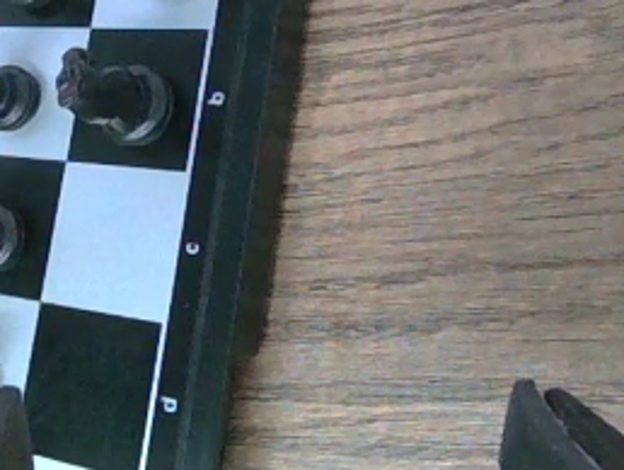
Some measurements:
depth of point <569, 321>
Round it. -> 19 centimetres.
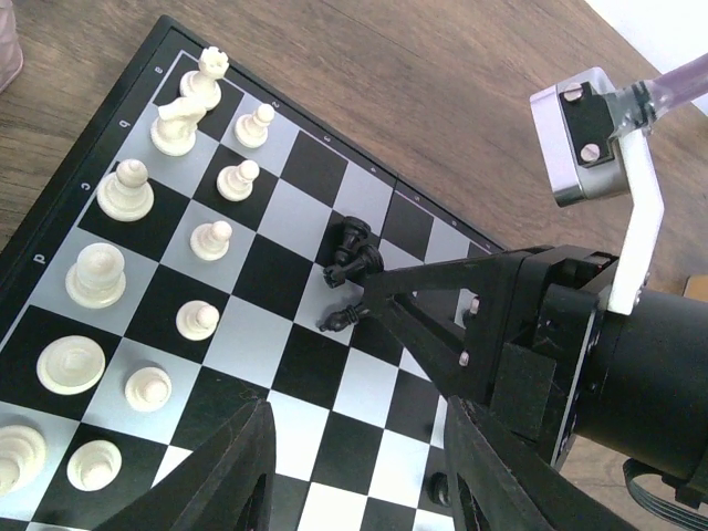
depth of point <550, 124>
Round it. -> 14 centimetres.
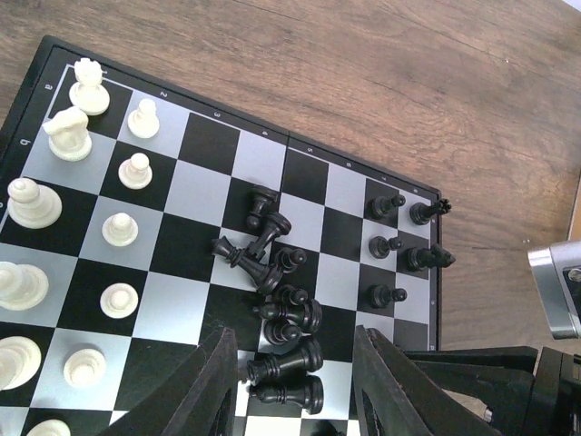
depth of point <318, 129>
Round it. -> 27 centimetres.
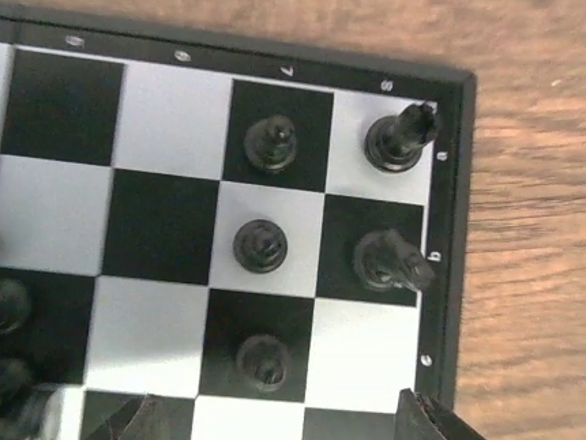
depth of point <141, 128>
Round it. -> 16 centimetres.
